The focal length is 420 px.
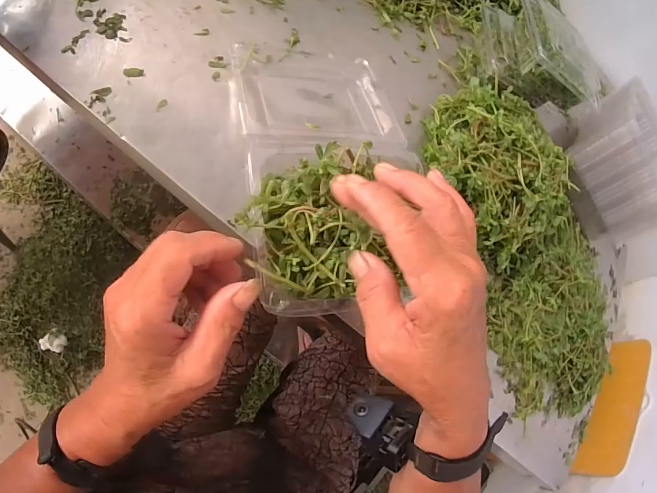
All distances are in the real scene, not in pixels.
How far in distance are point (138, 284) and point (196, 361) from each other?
5.1 centimetres

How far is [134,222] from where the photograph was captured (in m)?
0.792

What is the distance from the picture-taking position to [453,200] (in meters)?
0.234

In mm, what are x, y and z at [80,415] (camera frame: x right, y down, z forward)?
(-143, 104, 202)

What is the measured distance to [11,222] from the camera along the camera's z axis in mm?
807

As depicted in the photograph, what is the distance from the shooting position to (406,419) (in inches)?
10.58

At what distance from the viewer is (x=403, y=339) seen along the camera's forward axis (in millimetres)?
209

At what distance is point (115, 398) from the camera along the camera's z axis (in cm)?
19.5

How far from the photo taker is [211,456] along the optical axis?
35.6 cm

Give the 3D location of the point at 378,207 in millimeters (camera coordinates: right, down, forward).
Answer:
(25, -19, 205)

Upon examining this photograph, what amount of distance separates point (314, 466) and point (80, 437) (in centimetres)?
29.4

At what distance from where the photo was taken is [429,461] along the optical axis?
0.246 meters

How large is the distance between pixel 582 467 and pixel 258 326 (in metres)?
0.890

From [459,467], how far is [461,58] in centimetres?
42.5

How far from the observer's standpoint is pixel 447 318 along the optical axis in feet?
0.642

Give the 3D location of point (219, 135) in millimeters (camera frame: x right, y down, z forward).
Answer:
(-79, -82, 292)

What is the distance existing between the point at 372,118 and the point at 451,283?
19.0 centimetres
